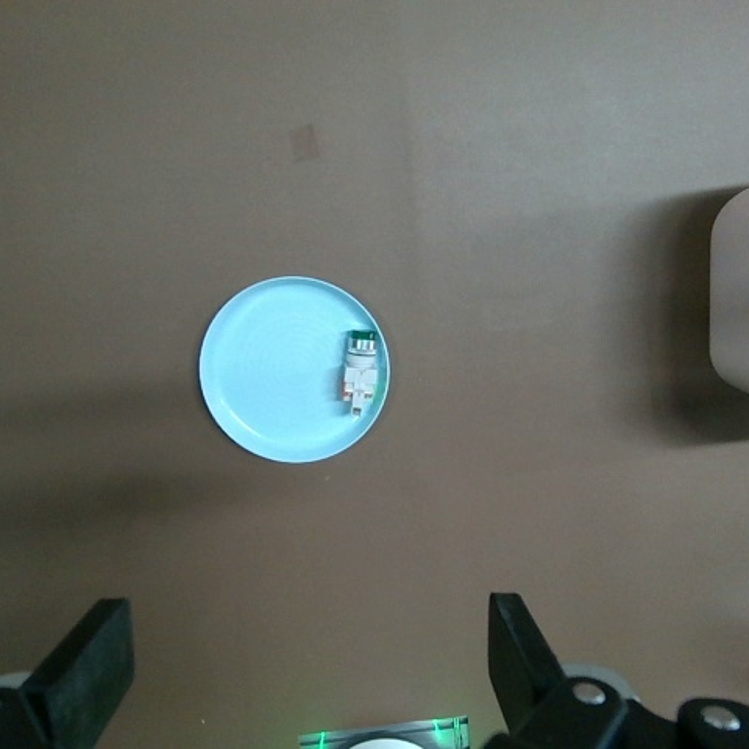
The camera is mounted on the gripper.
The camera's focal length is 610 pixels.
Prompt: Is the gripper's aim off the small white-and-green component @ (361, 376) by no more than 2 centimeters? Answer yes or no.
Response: No

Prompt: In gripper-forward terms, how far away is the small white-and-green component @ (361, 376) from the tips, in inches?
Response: 16.1 inches

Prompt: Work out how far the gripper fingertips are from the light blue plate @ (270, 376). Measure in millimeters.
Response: 444 millimeters

